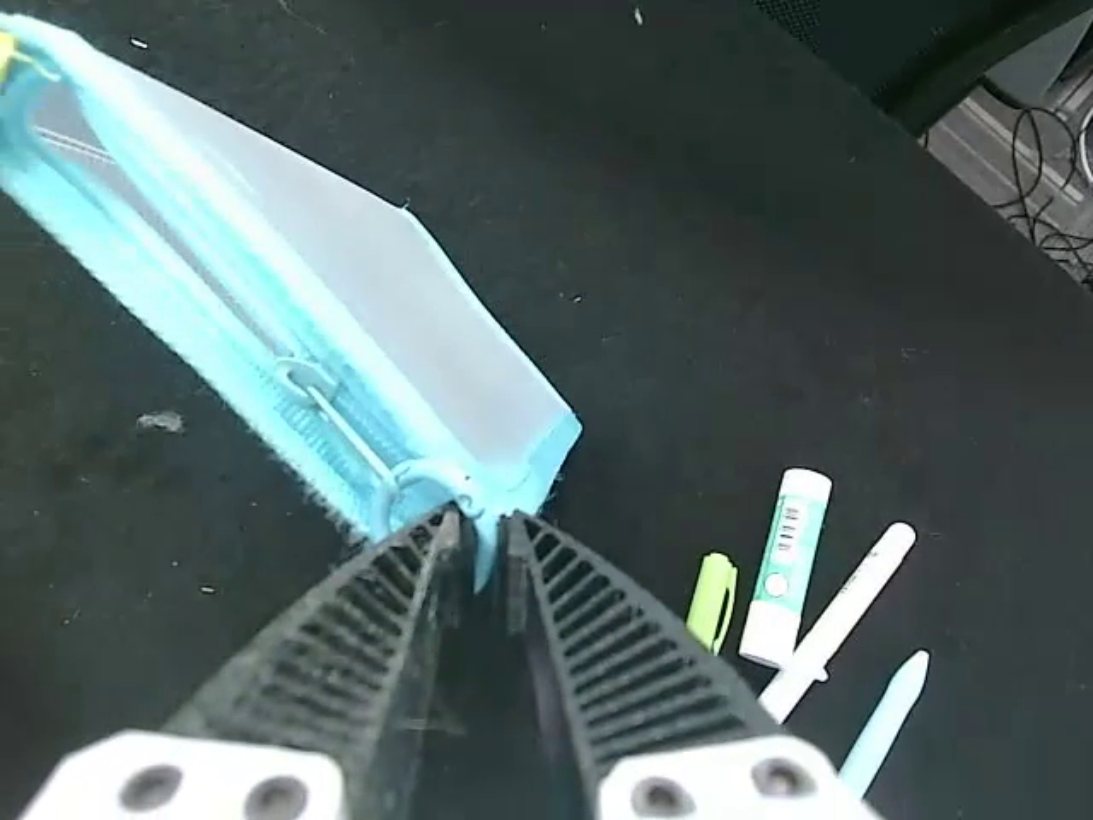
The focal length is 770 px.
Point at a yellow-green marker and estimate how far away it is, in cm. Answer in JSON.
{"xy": [713, 602], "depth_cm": 31.5}
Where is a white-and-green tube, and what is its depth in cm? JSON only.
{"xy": [786, 566], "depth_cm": 31.9}
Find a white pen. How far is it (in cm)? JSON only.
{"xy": [846, 620], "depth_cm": 32.0}
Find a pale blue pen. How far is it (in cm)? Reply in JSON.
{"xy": [887, 726], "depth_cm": 31.2}
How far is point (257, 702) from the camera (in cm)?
8.2
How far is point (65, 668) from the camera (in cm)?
28.0
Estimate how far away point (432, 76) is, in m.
0.370
